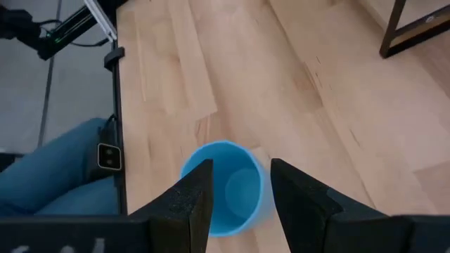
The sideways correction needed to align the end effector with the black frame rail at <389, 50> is 7 in to the right.
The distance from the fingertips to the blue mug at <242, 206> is 8 in.
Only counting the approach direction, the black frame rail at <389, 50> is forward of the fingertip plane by 7 in.
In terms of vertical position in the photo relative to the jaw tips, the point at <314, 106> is further up.
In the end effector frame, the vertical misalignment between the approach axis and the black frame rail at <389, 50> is 2 in up.
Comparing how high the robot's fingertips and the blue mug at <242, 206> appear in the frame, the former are higher.
